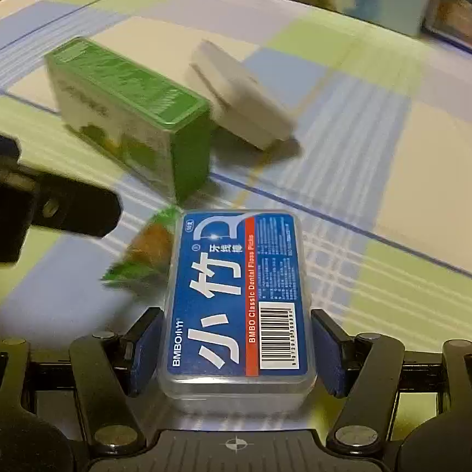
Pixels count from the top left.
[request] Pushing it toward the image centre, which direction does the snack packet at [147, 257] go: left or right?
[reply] right
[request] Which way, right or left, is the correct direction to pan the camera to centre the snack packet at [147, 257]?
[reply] left
